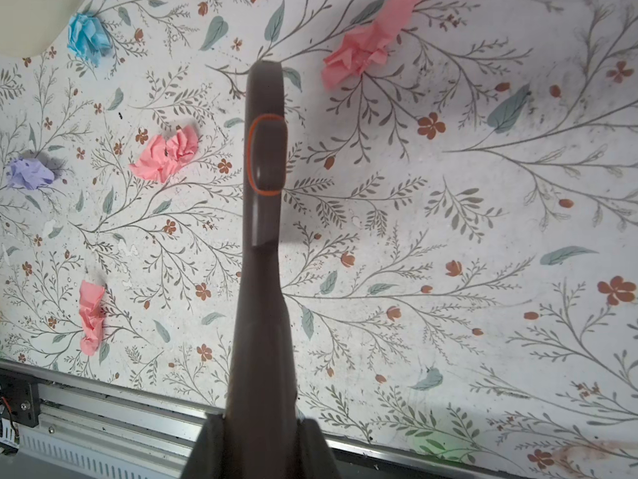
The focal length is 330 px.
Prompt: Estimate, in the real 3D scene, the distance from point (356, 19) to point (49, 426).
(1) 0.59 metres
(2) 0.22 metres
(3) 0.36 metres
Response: 1

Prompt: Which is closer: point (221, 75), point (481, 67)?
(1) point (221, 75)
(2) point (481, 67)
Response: 2

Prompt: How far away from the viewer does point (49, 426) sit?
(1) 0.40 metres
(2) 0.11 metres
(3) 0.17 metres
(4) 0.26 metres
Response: 1

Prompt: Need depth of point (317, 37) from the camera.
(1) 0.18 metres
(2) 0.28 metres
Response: 2

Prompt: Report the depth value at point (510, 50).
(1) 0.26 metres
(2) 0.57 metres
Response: 1

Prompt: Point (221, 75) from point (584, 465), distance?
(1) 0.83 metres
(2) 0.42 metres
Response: 2

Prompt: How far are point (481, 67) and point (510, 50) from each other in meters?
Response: 0.02 metres

